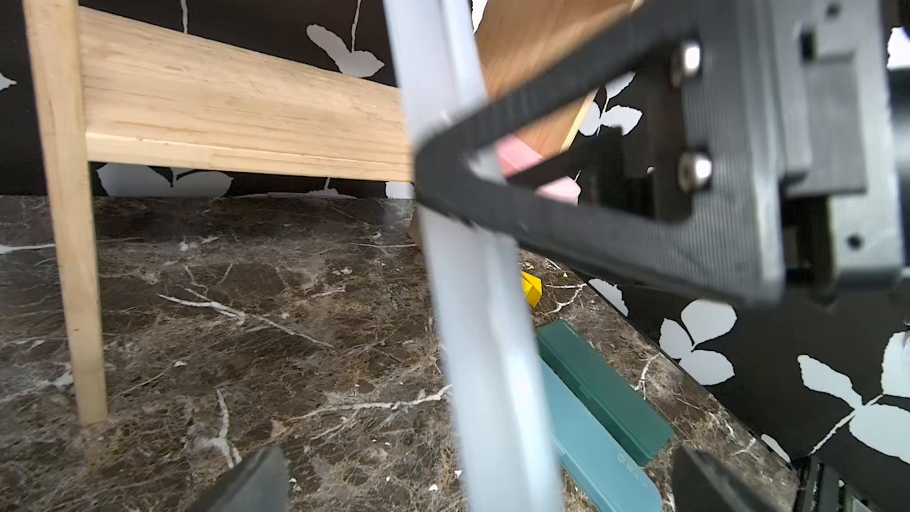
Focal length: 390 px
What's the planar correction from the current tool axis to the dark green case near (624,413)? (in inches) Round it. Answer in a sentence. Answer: The sideways and vertical offset from the gripper's axis to the dark green case near (624,413) is 7 in right and 12 in down.
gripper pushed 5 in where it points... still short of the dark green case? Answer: yes
